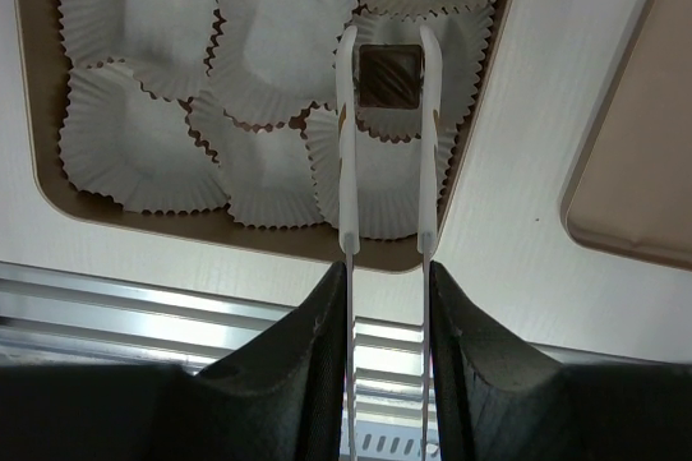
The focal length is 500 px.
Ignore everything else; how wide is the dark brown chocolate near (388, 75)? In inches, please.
Best guess: 1.0 inches.
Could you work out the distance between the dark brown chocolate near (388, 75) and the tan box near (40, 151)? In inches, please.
Looks like 6.2 inches.
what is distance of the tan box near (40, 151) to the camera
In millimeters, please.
I'd say 216 millimeters.
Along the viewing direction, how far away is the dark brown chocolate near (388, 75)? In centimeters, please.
Estimated at 19.1 centimeters.
